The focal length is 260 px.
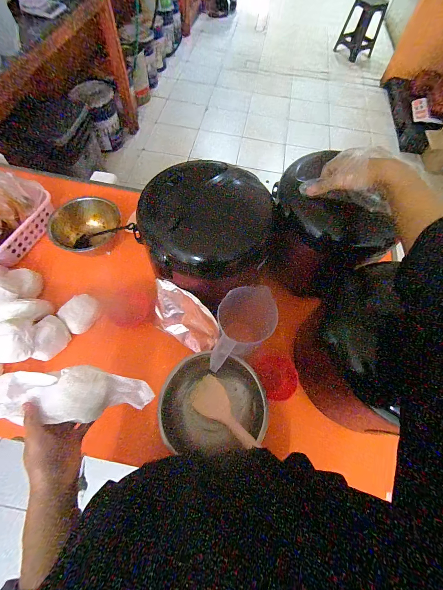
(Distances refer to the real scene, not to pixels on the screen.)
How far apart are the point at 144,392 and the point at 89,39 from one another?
6.678 ft

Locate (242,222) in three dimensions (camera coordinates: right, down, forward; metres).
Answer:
(0.041, -0.139, 0.490)

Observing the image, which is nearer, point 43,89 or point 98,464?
point 98,464

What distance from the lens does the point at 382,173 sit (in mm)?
357

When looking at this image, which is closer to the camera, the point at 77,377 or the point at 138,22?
the point at 77,377

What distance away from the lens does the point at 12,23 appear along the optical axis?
44.17 inches

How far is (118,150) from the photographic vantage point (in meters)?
2.15

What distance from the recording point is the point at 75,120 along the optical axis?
1615mm

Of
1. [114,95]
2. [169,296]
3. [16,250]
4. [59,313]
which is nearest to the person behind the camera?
[169,296]

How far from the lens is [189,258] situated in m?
0.48

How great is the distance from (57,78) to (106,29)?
471 mm

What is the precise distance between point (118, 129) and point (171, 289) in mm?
2024

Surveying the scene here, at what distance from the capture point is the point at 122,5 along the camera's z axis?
6.020 ft

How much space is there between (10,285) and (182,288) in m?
0.43

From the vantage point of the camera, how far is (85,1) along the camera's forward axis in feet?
4.62

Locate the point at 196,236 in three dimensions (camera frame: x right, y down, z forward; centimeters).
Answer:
(-4.7, -11.0, 48.0)

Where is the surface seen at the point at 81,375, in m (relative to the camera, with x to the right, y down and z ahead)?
(-0.218, 0.125, 0.399)

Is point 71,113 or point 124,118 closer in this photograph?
point 71,113

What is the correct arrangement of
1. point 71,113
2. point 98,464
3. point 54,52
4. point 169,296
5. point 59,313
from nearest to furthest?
point 98,464
point 169,296
point 59,313
point 54,52
point 71,113

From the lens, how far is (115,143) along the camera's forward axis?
202.9cm

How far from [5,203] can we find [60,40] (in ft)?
4.54

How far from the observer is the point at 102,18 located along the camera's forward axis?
58.80 inches

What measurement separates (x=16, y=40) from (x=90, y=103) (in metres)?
0.55
